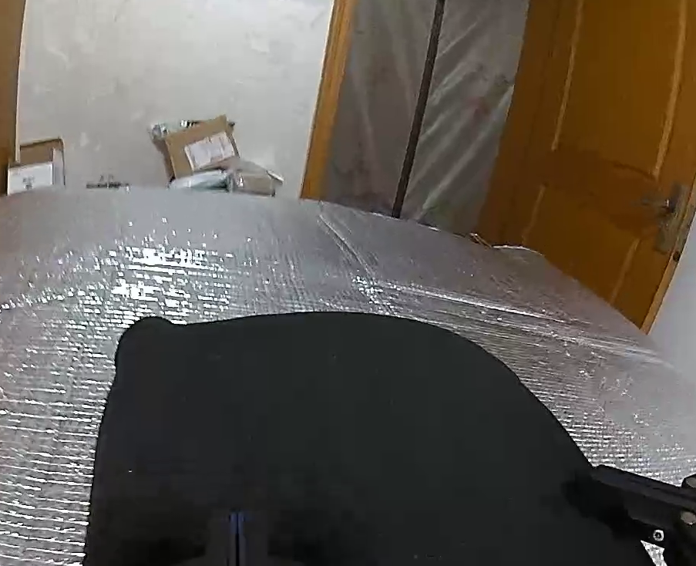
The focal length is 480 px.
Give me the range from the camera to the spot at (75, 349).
Approximately 0.23 m
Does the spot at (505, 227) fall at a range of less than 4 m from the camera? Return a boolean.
True
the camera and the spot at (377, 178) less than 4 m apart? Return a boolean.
True
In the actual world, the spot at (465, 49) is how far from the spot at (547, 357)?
Approximately 1.75 m
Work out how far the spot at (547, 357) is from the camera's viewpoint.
Approximately 0.40 m
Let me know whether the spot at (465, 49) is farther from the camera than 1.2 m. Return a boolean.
True
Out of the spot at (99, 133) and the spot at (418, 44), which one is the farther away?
The spot at (418, 44)
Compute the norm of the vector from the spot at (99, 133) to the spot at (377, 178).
Approximately 1.05 m
